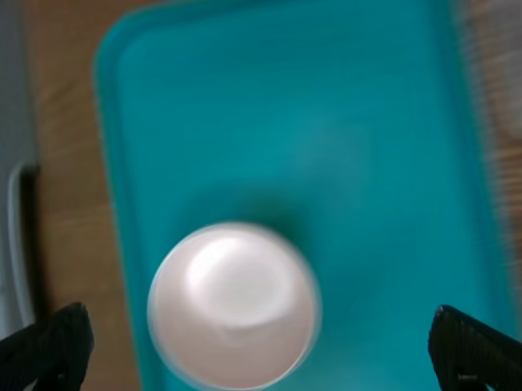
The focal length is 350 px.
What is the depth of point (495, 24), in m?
0.274
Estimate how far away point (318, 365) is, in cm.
28.6
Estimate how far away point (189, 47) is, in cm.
30.3
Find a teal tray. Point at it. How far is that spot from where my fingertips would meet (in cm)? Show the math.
Where the fingertips would meet: pixel (258, 323), depth ~ 9.5 cm
Teal tray: pixel (287, 113), depth ~ 29.3 cm
Forward = object depth - fingertip depth = 29.3 - 9.5 = 19.8 cm
Right of the fingertips ~ 2.4 cm
Down from the fingertips ~ -10.2 cm
Distance = sqrt(forward**2 + right**2 + down**2) = sqrt(19.8**2 + 2.4**2 + (-10.2)**2) = 22.4 cm
